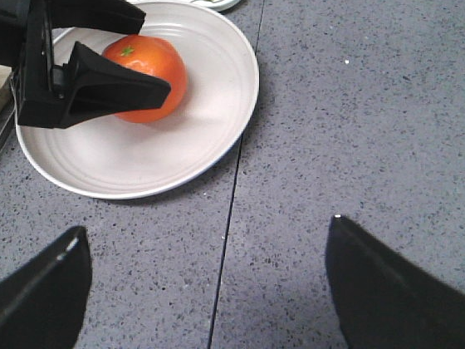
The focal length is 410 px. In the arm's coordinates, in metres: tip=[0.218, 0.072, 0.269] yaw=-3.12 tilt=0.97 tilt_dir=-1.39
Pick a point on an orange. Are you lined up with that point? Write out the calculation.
Orange: at (147, 54)
Going straight down, the gripper lands at: (275, 333)
Error right in the image ≈ -0.061 m
Error up in the image ≈ 0.176 m
Image right, in the arm's axes = (cos(yaw), sin(yaw)) = (cos(-3.12), sin(-3.12)) = (-1.000, -0.022)
Image up, in the arm's axes = (-sin(yaw), cos(yaw)) = (0.022, -1.000)
Move = error right × image right + error up × image up = -0.061 × (-1.000, -0.022) + 0.176 × (0.022, -1.000) = (0.065, -0.175) m
Goal = tip + move = (0.218, 0.072) + (0.065, -0.175) = (0.283, -0.103) m
Distance to move = √(0.065² + (-0.175)²) = 0.187 m
Lined up (within 0.02 m)? 0.187 ≥ 0.02, so no
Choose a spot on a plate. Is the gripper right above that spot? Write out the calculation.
Plate: at (106, 157)
Going straight down, the gripper lands at: (275, 333)
Error right in the image ≈ -0.114 m
Error up in the image ≈ 0.131 m
Image right, in the arm's axes = (cos(yaw), sin(yaw)) = (cos(-3.12), sin(-3.12)) = (-1.000, -0.022)
Image up, in the arm's axes = (-sin(yaw), cos(yaw)) = (0.022, -1.000)
Move = error right × image right + error up × image up = -0.114 × (-1.000, -0.022) + 0.131 × (0.022, -1.000) = (0.117, -0.128) m
Goal = tip + move = (0.218, 0.072) + (0.117, -0.128) = (0.335, -0.056) m
Distance to move = √(0.117² + (-0.128)²) = 0.173 m
Lined up (within 0.02 m)? 0.173 ≥ 0.02, so no
